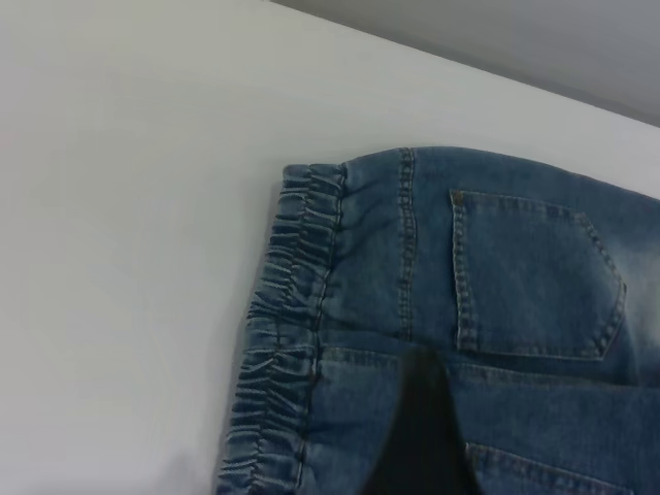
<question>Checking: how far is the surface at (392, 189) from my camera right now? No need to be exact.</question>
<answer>Around 0.43 m.</answer>
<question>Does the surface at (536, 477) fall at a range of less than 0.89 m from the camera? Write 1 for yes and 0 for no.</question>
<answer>1</answer>
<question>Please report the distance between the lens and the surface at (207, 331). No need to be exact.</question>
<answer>Around 0.37 m.</answer>
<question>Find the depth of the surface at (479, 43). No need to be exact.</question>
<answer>Around 0.56 m.</answer>
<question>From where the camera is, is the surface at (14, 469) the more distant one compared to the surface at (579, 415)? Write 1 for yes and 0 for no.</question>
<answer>0</answer>
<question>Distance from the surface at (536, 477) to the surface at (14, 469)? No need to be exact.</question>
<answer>Around 0.29 m.</answer>
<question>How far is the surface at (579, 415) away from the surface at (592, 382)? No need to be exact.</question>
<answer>Around 0.03 m.</answer>
